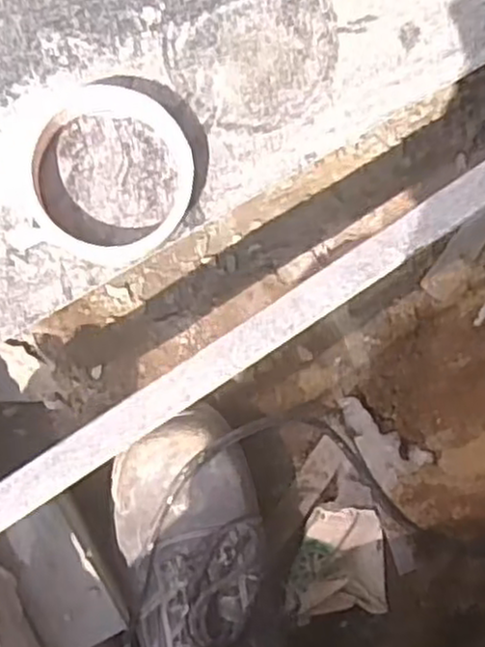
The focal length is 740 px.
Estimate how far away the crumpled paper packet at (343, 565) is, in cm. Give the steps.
Edges: (321, 506), (321, 616)
True span ≈ 8.8 cm
Span in the image = 616 - 506 = 110 px
Distance from the camera = focal length · true span / span in the image = 740 · 8.8 / 110 = 59.2 cm
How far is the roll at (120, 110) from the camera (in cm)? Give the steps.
Edges: (110, 83), (111, 270)
True span ≈ 9.9 cm
Span in the image = √((111 - 110)² + (270 - 83)²) = 187 px
Distance from the camera = focal length · true span / span in the image = 740 · 9.9 / 187 = 39.2 cm
